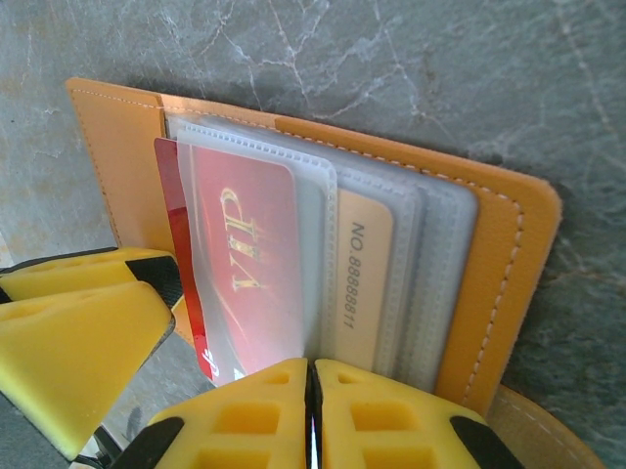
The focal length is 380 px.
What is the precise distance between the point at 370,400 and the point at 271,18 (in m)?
0.08

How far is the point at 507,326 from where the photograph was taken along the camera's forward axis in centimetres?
6.1

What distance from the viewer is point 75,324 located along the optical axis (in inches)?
3.57

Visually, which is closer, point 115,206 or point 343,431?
point 343,431

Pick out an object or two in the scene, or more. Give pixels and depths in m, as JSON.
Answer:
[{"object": "card holder", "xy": [499, 283], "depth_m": 0.060}, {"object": "tan numbered card", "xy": [364, 283], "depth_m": 0.073}]

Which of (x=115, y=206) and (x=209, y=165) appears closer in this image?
(x=209, y=165)

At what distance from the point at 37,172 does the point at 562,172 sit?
0.30 meters

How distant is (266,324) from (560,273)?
0.218ft

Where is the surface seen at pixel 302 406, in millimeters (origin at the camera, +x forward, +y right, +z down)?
(66, -2, 31)

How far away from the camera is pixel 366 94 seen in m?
0.07

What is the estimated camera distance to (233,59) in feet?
0.30

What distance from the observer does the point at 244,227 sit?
90 millimetres

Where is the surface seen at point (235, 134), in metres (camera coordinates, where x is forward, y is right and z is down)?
(0.082, -0.018, -0.021)

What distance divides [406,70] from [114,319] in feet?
0.29

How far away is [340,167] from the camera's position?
67mm

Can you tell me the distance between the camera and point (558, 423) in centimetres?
6.7

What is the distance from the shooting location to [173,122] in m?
0.10

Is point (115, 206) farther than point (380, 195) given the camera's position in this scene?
Yes
